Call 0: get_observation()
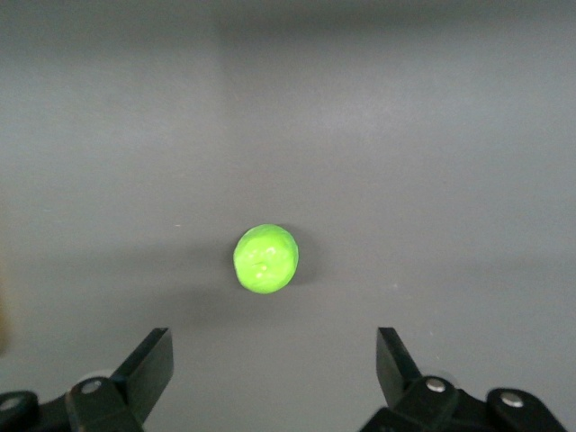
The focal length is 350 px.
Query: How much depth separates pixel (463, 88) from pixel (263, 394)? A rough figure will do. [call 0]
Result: 7 centimeters
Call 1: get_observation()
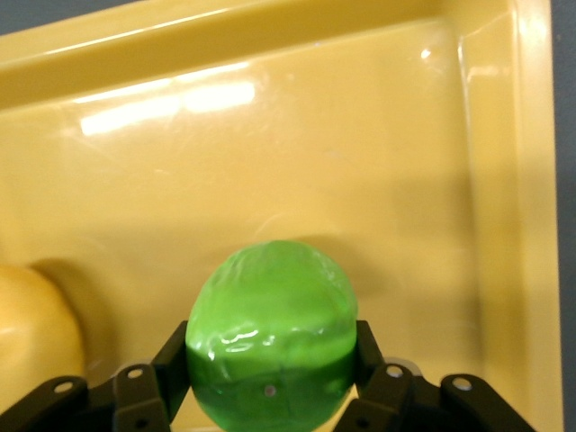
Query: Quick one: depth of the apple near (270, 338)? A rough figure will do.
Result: 12 centimeters
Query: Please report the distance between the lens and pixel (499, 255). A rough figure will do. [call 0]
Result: 44 centimeters
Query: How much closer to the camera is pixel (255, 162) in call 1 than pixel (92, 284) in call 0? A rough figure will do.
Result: 27 centimeters
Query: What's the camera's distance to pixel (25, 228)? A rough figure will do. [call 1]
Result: 21 centimeters
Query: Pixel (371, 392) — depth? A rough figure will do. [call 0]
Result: 48 centimeters
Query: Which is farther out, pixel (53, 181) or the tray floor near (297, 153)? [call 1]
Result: pixel (53, 181)
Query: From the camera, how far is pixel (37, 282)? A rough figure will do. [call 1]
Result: 21 centimeters
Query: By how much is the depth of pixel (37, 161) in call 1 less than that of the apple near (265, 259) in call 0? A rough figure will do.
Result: 17 centimeters
